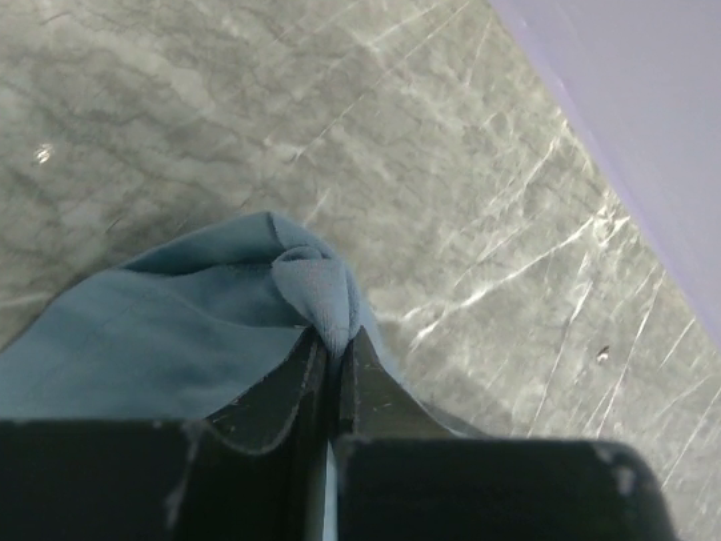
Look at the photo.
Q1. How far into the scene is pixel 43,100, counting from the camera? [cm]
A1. 15.8

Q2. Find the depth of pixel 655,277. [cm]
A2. 41.1

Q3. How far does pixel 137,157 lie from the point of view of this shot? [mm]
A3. 177

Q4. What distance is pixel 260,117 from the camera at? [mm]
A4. 198

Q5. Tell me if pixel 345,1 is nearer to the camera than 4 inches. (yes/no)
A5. no

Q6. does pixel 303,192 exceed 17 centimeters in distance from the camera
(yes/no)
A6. yes

